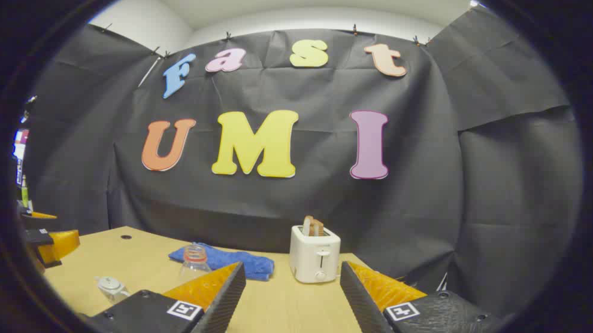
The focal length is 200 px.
Of the two, the spot at (323, 234) and the spot at (360, 91), which one is farther back?
As for the spot at (323, 234) and the spot at (360, 91), the farther away is the spot at (360, 91).
What depth would a depth sensor at the camera report for the spot at (309, 164)?
The spot at (309, 164) is at a depth of 72.2 cm.
Can you tell how far the spot at (272, 145) is from the camera?
From the viewpoint of this photo, the spot at (272, 145) is 75.4 cm away.
